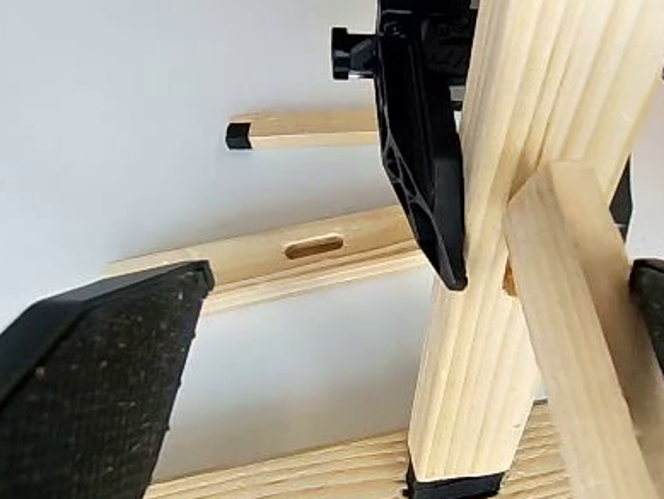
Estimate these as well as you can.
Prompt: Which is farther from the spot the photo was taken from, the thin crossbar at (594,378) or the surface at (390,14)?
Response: the surface at (390,14)

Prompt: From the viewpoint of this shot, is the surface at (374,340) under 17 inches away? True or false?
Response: true

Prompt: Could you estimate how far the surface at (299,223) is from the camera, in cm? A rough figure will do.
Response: 30 centimeters

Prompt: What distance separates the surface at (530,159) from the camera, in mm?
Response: 108 millimeters

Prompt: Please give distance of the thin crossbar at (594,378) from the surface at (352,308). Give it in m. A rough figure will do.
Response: 0.18 meters

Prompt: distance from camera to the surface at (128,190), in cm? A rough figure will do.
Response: 33 centimeters

